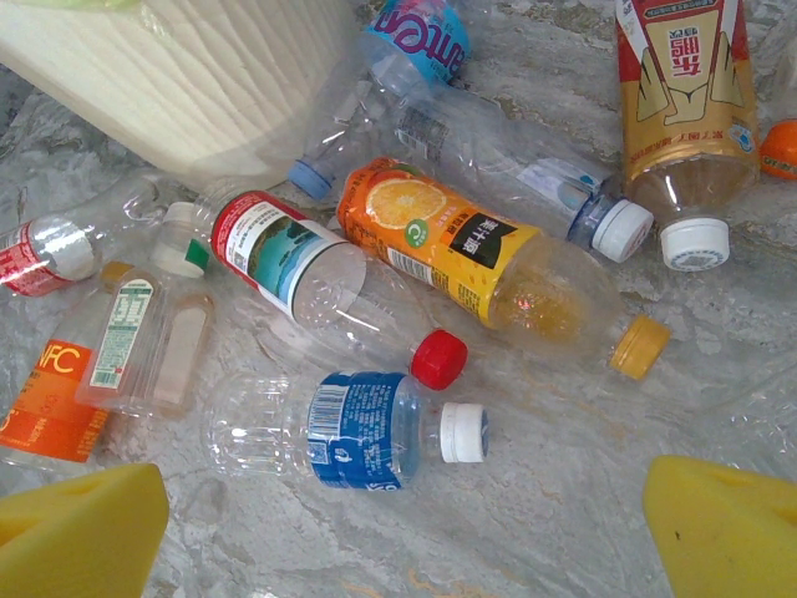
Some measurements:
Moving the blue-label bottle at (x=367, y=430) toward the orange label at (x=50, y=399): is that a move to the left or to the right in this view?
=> Left.
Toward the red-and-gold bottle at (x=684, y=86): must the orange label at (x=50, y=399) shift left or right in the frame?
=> Right.
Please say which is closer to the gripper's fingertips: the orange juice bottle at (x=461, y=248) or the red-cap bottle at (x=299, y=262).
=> The orange juice bottle.
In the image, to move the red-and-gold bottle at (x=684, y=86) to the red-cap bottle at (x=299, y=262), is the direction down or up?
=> Down.
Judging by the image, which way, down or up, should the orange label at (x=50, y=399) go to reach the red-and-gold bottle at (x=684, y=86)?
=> Up.
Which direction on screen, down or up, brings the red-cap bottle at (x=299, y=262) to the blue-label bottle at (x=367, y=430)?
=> Down.
